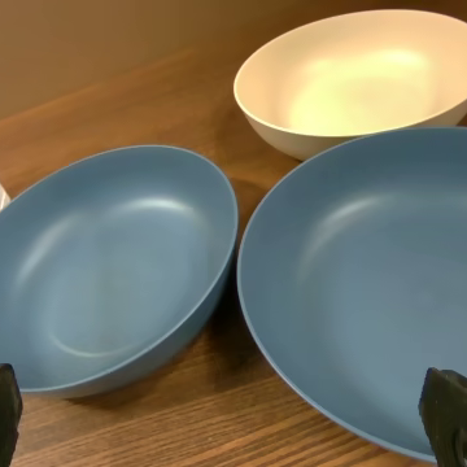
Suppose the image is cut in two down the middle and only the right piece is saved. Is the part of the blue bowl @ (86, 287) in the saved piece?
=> No
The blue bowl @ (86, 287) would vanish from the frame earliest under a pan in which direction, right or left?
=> Right
